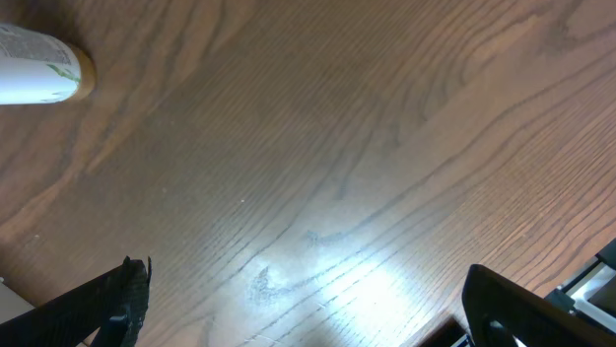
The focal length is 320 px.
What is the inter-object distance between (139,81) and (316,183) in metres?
0.182

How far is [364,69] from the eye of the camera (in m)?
0.295

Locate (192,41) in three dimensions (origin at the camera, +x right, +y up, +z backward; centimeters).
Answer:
(-9.8, 11.2, -26.9)

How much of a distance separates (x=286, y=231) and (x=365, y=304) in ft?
0.406

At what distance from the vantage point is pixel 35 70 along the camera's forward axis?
7.52 inches

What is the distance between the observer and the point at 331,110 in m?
0.299

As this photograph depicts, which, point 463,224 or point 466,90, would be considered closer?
point 466,90

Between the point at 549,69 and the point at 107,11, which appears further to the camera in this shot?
the point at 549,69

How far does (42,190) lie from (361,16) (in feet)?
1.059

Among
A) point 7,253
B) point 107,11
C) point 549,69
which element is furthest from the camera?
point 549,69

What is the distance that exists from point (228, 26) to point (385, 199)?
219 mm

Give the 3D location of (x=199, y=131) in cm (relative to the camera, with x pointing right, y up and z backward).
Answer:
(-9.8, 3.8, -28.6)

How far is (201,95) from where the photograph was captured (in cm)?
28.0

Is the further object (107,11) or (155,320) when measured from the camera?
(155,320)

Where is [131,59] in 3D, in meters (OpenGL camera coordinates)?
(-0.149, 0.096, -0.265)

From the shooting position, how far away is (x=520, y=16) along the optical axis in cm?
30.5

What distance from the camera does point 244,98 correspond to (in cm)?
28.5

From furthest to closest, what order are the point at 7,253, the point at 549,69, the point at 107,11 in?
the point at 549,69, the point at 7,253, the point at 107,11

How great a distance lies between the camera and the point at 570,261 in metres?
0.377

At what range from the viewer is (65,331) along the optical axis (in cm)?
6.5

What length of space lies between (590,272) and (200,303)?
17.78 inches

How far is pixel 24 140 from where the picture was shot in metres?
0.267

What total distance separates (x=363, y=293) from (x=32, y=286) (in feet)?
1.061
